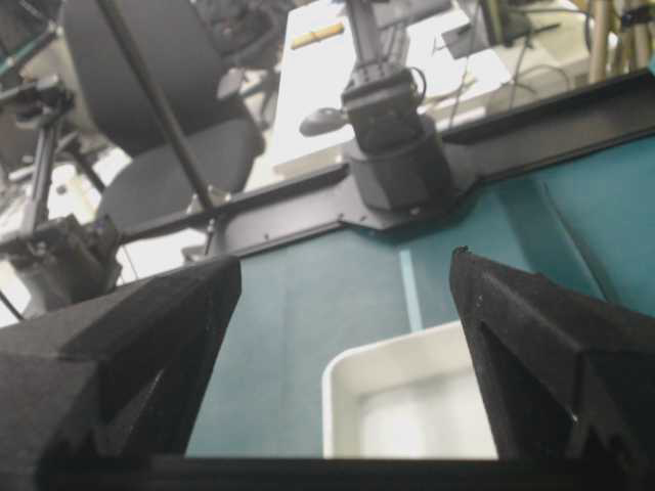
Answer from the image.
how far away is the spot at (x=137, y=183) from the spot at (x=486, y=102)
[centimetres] 116.0 cm
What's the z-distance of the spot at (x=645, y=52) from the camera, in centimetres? 101.9 cm
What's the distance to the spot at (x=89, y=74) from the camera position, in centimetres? 196.3 cm
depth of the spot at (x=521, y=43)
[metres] 1.229 m
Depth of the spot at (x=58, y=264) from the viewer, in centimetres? 91.6 cm
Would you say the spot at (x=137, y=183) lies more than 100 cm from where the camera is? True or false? true
